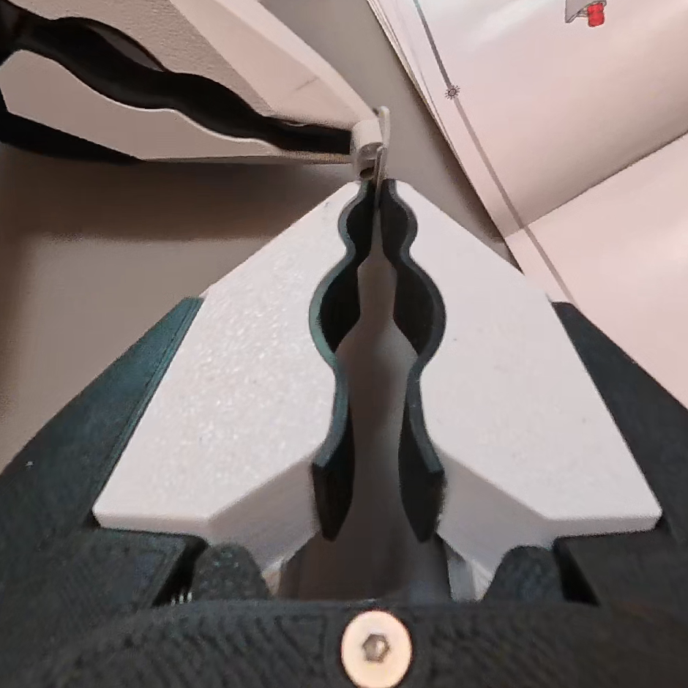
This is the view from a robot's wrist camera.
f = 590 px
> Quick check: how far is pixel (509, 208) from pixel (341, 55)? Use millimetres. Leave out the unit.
88
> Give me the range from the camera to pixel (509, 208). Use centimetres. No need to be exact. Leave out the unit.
14
